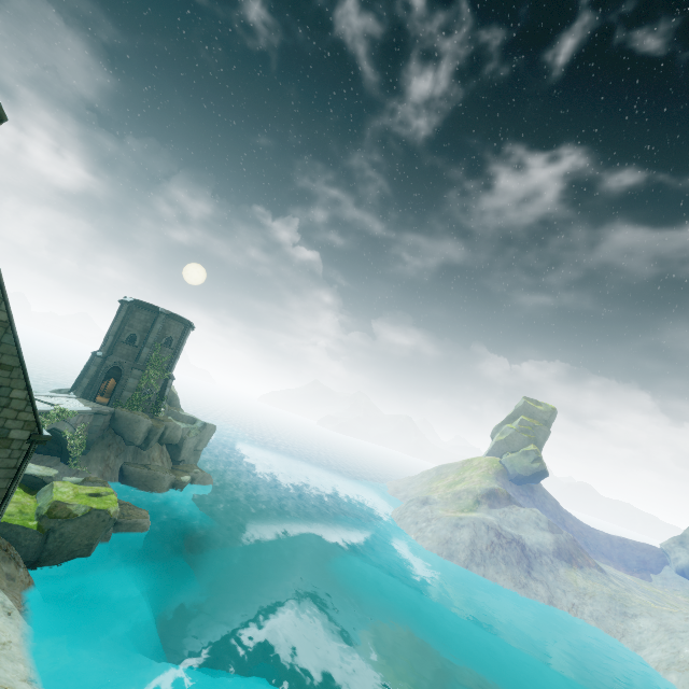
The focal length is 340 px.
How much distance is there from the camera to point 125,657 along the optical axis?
13.5 metres

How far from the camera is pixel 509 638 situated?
27.4 meters

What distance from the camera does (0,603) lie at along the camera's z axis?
40.1ft

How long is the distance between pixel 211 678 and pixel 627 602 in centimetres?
3844

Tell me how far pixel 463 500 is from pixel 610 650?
1910cm

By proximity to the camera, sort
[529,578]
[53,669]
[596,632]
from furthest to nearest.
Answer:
[529,578] → [596,632] → [53,669]

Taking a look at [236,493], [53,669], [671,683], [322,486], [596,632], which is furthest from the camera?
[322,486]

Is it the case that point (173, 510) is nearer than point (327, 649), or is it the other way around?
point (327, 649)

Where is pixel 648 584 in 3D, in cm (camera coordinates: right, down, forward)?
(4011, 3159, 4544)

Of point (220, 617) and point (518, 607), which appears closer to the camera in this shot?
point (220, 617)

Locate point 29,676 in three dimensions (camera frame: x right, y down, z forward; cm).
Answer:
(-958, 1010, 1048)

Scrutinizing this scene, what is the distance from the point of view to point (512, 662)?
2573 cm

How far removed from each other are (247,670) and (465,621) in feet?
61.9

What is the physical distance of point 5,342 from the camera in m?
10.1

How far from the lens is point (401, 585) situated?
3297 centimetres

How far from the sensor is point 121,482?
27.9m

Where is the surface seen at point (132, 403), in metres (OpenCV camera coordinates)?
(-18.83, 5.22, 30.67)

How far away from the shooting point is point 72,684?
11055mm

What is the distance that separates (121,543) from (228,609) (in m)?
11.8

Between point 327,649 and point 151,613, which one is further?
point 327,649

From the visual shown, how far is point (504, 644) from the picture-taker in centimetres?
2697

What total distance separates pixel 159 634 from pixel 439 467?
58815 mm

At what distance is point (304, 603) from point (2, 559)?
26.2 m
